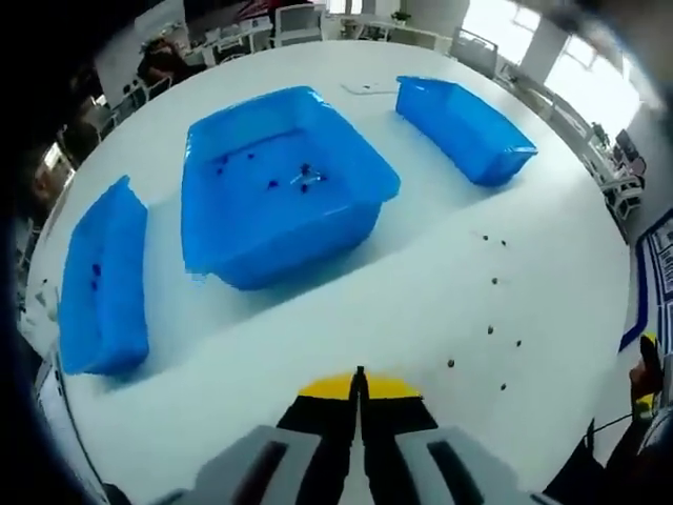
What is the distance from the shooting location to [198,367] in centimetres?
11.4

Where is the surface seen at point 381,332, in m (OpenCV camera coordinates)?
(0.018, 0.037, 0.134)

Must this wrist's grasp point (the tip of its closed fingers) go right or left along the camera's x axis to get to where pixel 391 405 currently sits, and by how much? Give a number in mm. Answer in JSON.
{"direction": "right", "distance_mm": 18}

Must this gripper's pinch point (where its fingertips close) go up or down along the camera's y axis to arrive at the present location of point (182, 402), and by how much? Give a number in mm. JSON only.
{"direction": "down", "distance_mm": 41}

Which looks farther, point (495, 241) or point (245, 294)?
point (495, 241)

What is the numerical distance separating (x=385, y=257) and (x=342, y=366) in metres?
0.078

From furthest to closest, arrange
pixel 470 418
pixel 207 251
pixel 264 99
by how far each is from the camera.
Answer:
pixel 264 99 > pixel 470 418 > pixel 207 251

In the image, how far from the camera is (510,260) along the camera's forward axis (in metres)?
0.162

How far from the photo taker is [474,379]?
0.126 meters

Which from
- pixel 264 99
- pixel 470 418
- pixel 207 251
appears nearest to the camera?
pixel 207 251

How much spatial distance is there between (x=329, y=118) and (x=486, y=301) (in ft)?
0.602

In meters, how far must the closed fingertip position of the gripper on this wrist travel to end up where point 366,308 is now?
0.033

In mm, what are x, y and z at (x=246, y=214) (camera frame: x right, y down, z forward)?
(-80, -45, 151)

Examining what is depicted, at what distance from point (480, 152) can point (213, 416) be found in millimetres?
304

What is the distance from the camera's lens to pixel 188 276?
0.135 m

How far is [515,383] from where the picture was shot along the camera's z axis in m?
0.124

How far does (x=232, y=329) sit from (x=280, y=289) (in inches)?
1.66

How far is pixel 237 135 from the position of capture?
0.516ft

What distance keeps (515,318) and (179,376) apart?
26.2 centimetres

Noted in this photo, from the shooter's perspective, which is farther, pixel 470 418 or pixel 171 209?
pixel 171 209

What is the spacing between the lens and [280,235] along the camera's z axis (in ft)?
0.321

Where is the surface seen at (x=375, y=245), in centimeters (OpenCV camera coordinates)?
(1.7, -1.9, 15.4)

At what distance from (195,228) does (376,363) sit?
0.131 meters

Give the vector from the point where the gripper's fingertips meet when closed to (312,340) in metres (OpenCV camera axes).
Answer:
(-0.021, -0.010, 0.005)

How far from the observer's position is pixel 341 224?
117mm

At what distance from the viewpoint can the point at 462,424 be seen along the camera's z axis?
0.114 metres
